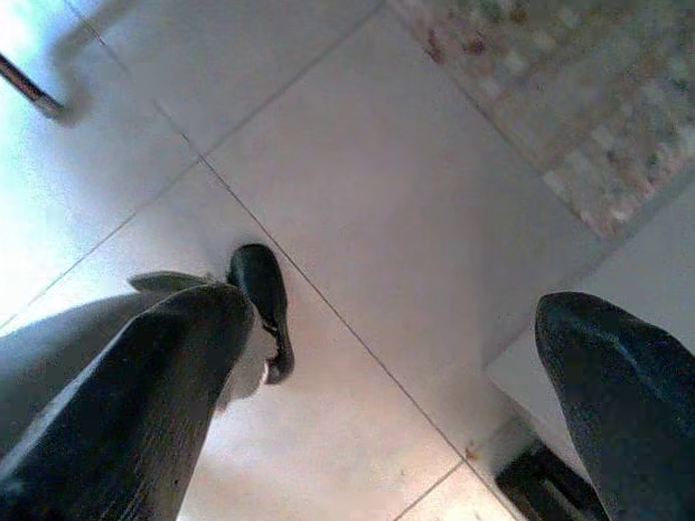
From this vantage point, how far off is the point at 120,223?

approximately 63.2 cm

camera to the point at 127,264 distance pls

approximately 63.7 cm

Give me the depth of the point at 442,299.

approximately 67.7 cm

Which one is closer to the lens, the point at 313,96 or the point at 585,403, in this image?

the point at 585,403

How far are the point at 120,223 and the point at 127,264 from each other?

approximately 5.9 cm

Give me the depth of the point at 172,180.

approximately 63.1 cm

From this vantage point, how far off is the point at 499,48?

approximately 66.0 cm

